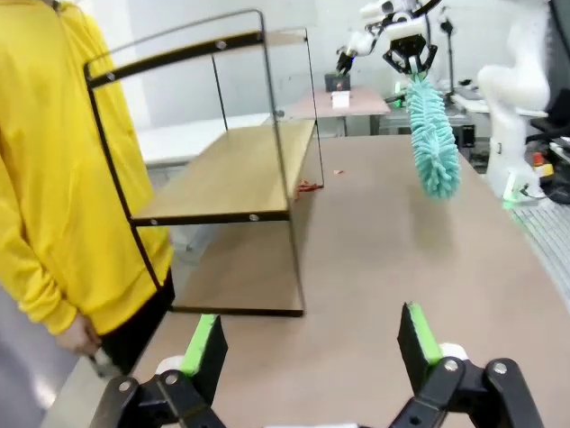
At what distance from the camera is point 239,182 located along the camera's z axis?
0.421 metres

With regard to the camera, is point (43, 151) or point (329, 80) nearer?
point (43, 151)

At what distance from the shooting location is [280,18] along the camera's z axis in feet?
9.864

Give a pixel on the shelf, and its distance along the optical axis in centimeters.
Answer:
(232, 167), 47.7 centimeters

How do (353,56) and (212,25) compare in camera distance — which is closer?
(353,56)

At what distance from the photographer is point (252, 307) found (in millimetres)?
443

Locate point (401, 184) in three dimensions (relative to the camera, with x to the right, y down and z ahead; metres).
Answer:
(0.267, -0.069, 0.716)

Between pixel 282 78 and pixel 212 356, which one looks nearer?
pixel 212 356

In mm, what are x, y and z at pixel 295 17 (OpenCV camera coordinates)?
(111, -2050, 2982)

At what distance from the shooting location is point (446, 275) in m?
0.441

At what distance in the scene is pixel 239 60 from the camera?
3.311 m

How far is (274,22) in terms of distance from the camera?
3039 mm

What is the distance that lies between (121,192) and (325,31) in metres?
3.313

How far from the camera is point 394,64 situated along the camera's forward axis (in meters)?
0.642

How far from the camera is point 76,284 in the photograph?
0.508 metres

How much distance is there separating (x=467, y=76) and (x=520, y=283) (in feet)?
11.204

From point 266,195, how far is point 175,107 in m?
2.121

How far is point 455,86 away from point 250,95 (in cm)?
217.2
